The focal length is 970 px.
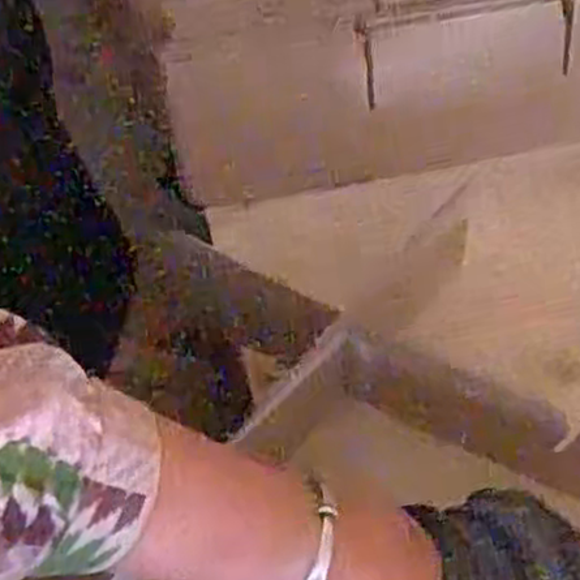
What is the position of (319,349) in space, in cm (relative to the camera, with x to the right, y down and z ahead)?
(1.6, 3.2, 51.3)

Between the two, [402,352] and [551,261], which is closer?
[402,352]

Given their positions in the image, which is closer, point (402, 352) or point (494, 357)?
point (402, 352)

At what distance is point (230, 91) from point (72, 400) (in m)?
0.333

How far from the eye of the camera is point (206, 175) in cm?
64.6

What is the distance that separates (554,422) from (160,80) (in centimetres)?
32.2

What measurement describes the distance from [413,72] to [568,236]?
0.147 meters

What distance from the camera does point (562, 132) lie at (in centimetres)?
64.7

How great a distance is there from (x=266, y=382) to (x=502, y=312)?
7.29 inches

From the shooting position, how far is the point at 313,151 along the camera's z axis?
645mm

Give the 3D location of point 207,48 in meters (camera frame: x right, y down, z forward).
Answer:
(-0.051, -0.150, 0.621)

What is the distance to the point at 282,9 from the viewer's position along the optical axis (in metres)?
0.618

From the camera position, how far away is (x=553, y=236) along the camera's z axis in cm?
63.4

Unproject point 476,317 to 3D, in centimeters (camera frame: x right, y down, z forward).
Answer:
(11.7, 1.8, 60.2)

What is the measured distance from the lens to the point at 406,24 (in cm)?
62.4

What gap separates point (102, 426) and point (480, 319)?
0.316 m

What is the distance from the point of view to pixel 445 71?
633 millimetres

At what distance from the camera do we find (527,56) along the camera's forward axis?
633 millimetres

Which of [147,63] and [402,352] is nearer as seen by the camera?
[402,352]

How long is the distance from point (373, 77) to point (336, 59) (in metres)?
0.026

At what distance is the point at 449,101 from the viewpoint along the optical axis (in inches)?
25.21
